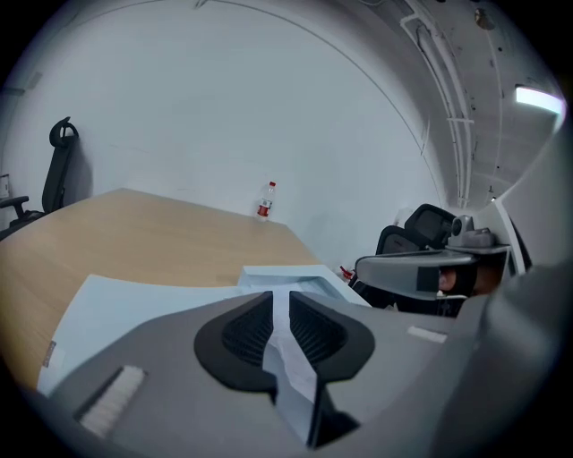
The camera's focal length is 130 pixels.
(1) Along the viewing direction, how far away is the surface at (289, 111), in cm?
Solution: 62.4 centimetres.
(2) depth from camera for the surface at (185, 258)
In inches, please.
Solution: Roughly 11.0 inches from the viewpoint.
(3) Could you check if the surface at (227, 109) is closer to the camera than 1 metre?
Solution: yes
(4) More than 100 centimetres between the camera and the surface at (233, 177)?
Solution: no
